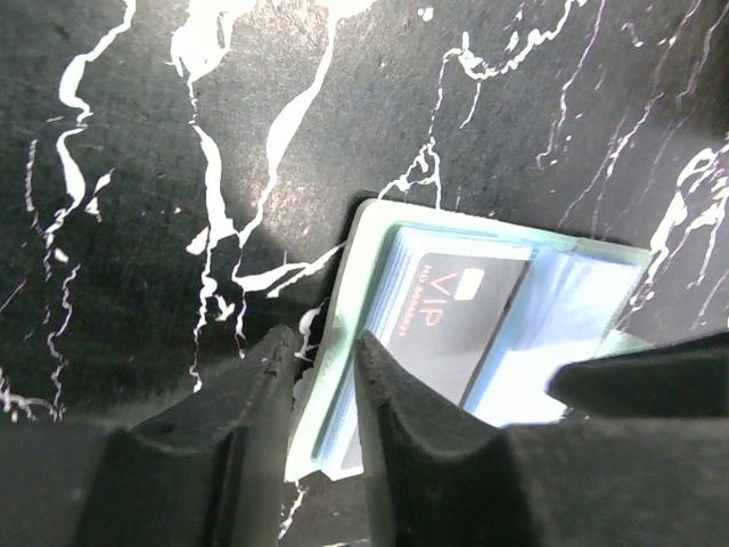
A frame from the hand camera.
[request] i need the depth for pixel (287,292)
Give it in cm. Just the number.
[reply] 14.5
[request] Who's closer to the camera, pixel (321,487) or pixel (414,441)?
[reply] pixel (414,441)
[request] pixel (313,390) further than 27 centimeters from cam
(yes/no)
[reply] no
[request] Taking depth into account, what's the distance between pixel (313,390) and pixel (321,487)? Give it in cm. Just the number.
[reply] 6.1
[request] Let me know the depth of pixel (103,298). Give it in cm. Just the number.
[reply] 11.8
